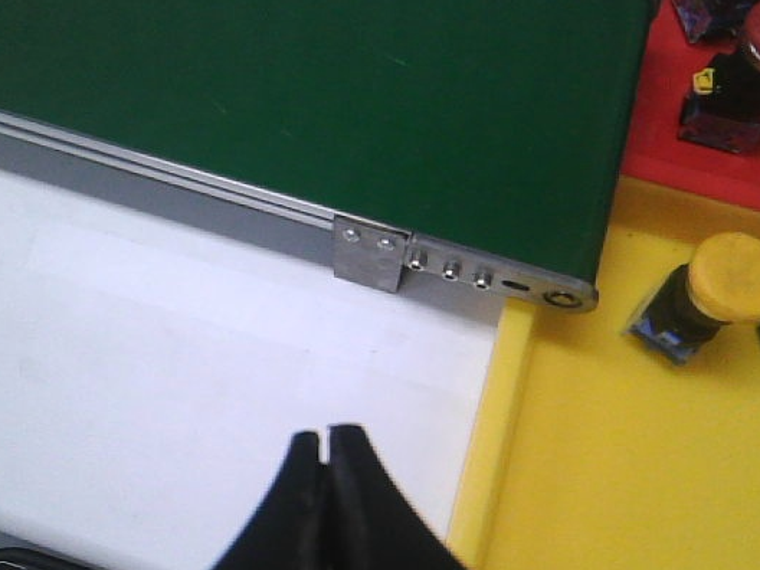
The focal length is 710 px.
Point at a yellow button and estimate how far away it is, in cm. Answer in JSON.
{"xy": [737, 275], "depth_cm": 28.1}
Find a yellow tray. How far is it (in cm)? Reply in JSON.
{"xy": [622, 505], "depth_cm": 32.4}
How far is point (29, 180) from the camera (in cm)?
38.7
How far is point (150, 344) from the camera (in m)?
0.355
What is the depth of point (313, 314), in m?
0.360
